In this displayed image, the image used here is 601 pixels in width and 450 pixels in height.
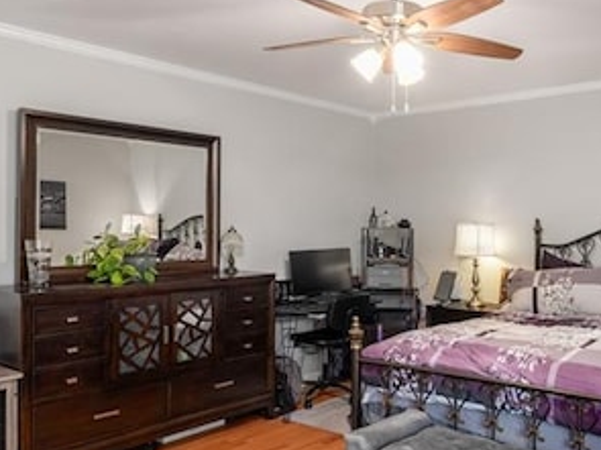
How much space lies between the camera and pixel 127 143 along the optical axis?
14.9 ft

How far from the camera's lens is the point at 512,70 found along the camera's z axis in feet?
14.4

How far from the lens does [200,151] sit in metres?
4.92

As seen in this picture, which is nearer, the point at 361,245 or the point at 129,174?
the point at 129,174

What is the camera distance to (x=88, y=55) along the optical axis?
4.42 metres

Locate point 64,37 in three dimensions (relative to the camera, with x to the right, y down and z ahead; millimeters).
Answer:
(-1467, -1205, 4238)

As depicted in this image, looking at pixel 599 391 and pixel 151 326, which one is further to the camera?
pixel 151 326

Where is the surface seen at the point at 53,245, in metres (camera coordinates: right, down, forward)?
(-1.52, 0.13, 4.23)

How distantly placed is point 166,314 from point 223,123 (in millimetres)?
1729

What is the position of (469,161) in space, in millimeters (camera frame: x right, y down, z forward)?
(1617, -602, 5545)

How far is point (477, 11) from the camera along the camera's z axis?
237 centimetres

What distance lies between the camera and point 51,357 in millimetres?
3714

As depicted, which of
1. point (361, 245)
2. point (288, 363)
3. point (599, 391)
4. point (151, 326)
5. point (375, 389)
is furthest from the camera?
point (361, 245)

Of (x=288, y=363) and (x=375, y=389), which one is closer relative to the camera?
(x=375, y=389)

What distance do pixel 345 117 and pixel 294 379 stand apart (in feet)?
8.64

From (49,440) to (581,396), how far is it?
290 cm

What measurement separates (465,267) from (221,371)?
2442 millimetres

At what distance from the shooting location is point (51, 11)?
3711mm

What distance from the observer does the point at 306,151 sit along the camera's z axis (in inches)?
226

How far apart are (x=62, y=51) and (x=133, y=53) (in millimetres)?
452

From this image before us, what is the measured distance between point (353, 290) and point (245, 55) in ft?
8.07

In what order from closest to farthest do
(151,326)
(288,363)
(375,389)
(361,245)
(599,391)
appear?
(599,391) → (375,389) → (151,326) → (288,363) → (361,245)

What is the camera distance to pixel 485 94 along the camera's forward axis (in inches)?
207
